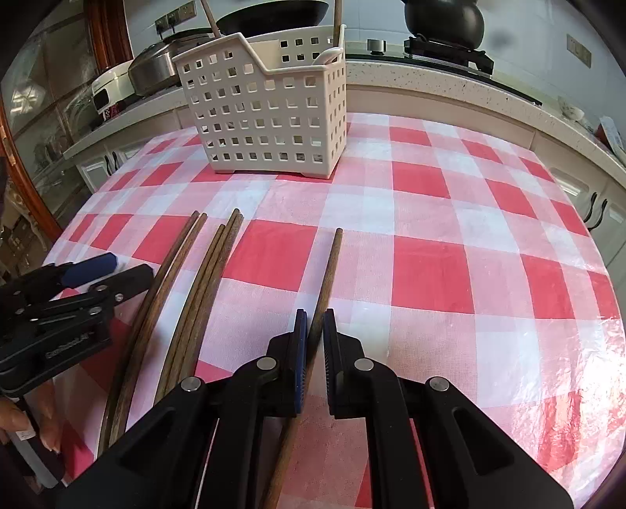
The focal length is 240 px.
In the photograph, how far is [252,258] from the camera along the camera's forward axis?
16.6 centimetres

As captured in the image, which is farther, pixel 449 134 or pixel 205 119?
pixel 449 134

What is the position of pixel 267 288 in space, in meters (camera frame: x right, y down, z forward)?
(-0.030, 0.019, 0.149)

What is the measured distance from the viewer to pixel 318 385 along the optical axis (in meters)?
0.110

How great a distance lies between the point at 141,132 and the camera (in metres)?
0.448

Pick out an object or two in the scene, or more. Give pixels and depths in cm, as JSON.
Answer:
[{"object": "single chopstick", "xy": [327, 274], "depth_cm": 15.0}]

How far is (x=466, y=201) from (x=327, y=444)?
21.9 cm

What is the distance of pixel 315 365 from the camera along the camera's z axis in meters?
0.117

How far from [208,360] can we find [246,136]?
0.628ft

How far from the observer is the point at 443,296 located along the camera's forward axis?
133mm

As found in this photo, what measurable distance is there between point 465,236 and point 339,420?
156 mm

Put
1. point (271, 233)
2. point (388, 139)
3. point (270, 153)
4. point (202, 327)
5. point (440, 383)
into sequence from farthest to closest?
point (388, 139) → point (270, 153) → point (271, 233) → point (202, 327) → point (440, 383)

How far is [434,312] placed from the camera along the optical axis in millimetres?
128

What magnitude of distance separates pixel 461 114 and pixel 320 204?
314 mm

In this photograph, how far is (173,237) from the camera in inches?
7.47

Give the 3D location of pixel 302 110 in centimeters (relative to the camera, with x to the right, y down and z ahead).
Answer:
(-1.0, -11.9, 16.8)

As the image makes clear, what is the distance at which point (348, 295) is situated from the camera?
0.141 m

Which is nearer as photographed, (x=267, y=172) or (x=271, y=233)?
(x=271, y=233)
